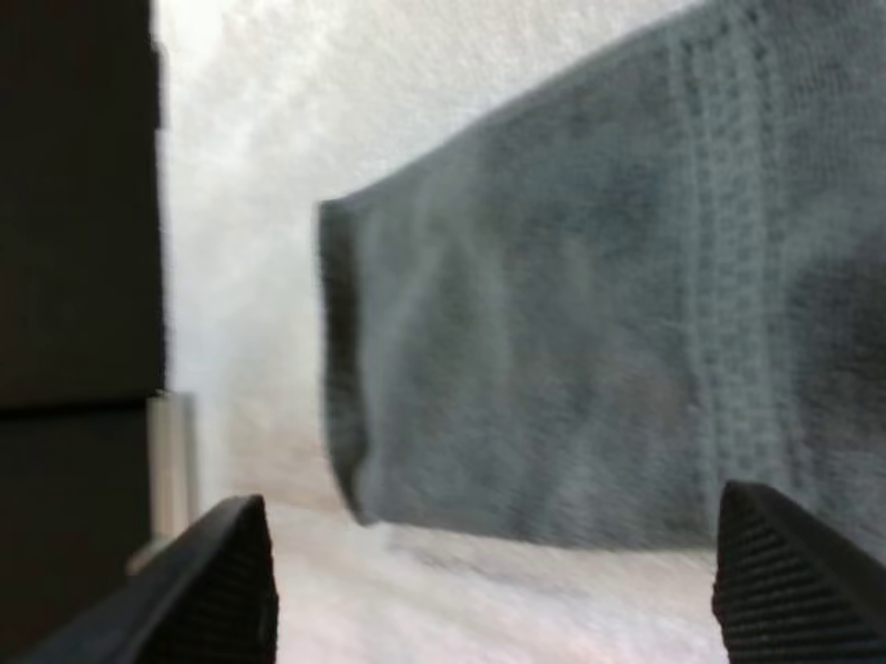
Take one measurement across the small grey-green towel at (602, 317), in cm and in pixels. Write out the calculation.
True size ~ 14.6 cm
Endpoints: (602, 57), (602, 547)
Size in the image = 547 - 57 = 490 px
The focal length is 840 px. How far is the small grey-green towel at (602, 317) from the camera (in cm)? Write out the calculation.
Depth = focal length * true size / size in the image = 840 * 14.6 / 490 = 25.0 cm
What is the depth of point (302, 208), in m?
0.440
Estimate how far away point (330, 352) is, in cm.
40.7
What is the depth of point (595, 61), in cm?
25.3
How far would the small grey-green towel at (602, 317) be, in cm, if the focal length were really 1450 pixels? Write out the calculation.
Depth = focal length * true size / size in the image = 1450 * 14.6 / 490 = 43.2 cm
